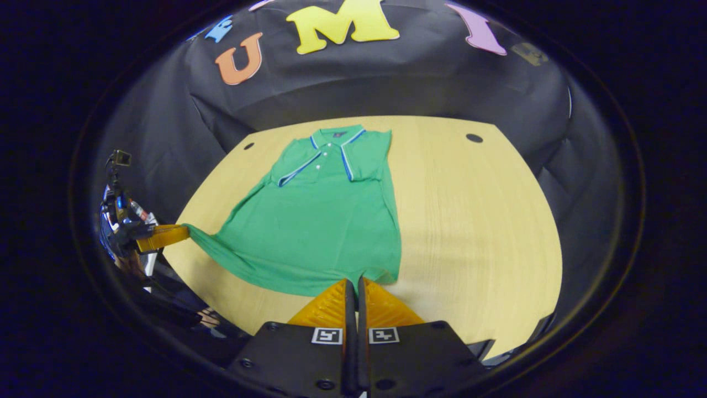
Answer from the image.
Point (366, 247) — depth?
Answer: Its depth is about 0.268 meters.
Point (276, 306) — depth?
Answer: Its depth is about 0.215 meters.
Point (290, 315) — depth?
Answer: Its depth is about 0.203 meters.
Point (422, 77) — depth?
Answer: Its depth is about 0.392 meters.
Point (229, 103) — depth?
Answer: Its depth is about 0.554 meters.
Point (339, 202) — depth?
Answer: Its depth is about 0.339 meters.
